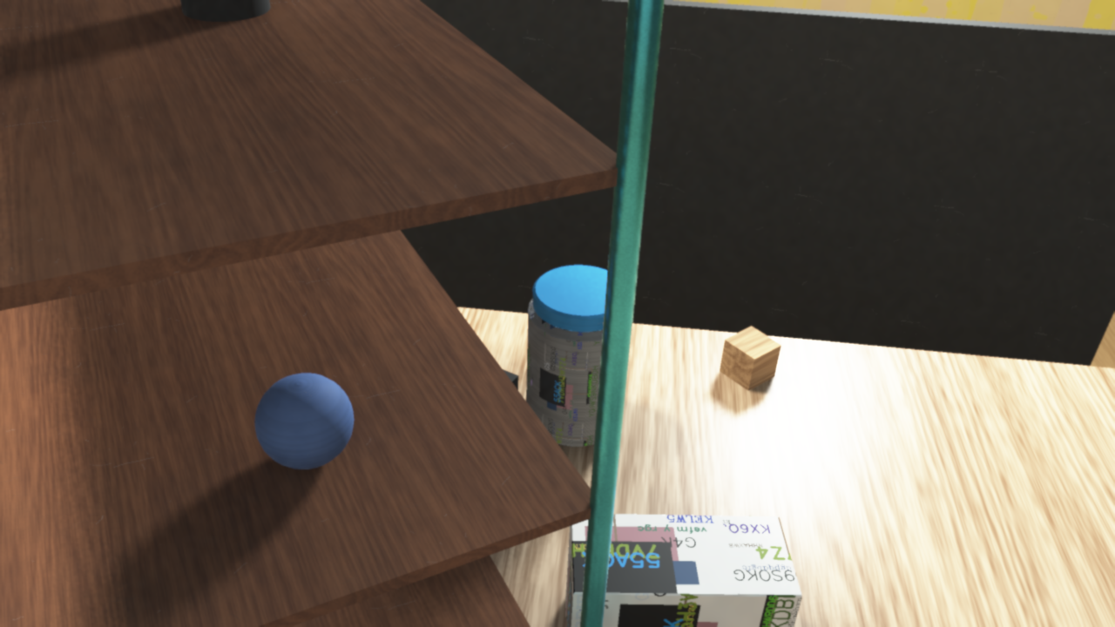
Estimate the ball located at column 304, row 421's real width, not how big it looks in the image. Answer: Roughly 4.5 centimeters
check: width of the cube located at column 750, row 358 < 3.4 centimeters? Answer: No
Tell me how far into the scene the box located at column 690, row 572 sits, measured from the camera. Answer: Roughly 54.8 centimeters
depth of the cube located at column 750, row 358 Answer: Roughly 80.7 centimeters
